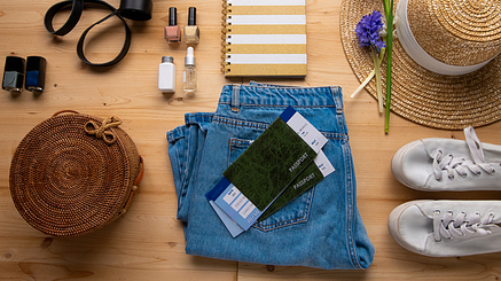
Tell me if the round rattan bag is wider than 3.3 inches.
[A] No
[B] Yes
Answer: B
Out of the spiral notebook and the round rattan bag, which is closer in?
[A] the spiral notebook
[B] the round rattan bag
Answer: B
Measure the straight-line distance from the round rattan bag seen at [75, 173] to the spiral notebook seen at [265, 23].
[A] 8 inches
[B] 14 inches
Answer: B
